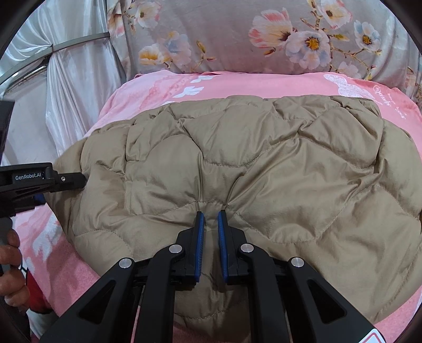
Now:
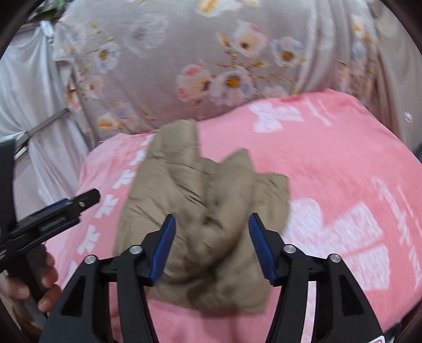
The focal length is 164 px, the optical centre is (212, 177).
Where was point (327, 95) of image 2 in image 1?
[395, 93]
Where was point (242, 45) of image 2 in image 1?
[327, 12]
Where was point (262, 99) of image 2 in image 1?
[336, 73]
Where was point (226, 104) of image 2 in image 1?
[299, 64]
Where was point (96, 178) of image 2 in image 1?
[123, 110]
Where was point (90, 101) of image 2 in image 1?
[136, 29]
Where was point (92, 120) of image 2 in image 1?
[133, 49]
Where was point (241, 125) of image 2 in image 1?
[323, 86]
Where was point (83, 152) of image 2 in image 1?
[114, 83]
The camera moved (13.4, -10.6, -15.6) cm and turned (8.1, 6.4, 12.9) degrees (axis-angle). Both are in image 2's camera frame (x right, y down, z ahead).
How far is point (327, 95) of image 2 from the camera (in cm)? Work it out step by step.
Same point in image 1: (395, 93)
Lens distortion: too large to triangulate
Estimated depth ≈ 59.1 cm
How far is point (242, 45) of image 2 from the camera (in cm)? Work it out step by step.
Same point in image 1: (327, 12)
Lens distortion: too large to triangulate
Estimated depth ≈ 52.6 cm
